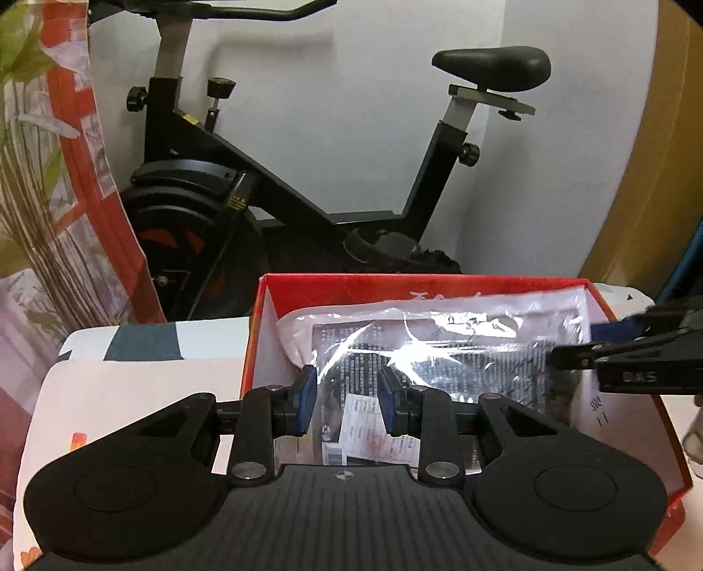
the depth at the spot at 268,29 (mm)? Reply in plain English.
About 609 mm.
The spot at 263,283 vs the spot at 305,508, which is nearer the lens? Reply in plain English.
The spot at 305,508 is nearer the lens.
Which lies at a shorter distance from the camera: the spot at 467,230 or the spot at 372,452? Reply in plain English.
Should be the spot at 372,452.
Find the depth of the spot at 194,433. (Unit: mm) Reply in plain English.
Depth: 68 mm.
For this image, determine the depth of the spot at 295,298. (Unit: mm) Reply in plain English.
Somewhere near 246 mm.
